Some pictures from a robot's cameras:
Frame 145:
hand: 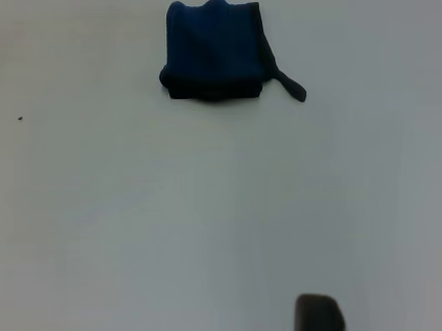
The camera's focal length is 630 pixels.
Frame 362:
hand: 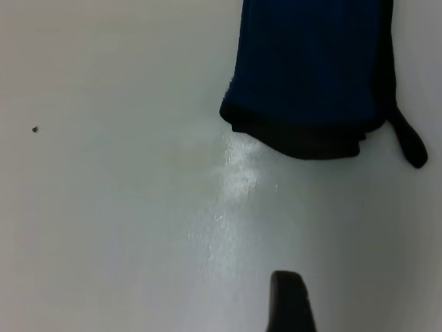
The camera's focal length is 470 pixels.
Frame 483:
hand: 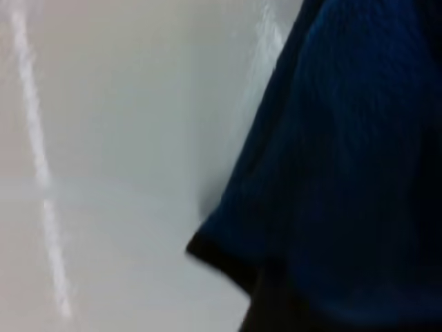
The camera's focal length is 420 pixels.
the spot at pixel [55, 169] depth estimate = 162 mm
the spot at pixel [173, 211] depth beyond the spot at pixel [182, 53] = 26 mm
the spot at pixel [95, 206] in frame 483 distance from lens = 167 mm
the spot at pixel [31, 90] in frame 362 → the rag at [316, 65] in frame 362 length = 195 mm
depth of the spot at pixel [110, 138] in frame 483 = 153 mm
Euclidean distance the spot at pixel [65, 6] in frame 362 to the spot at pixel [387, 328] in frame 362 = 308 mm
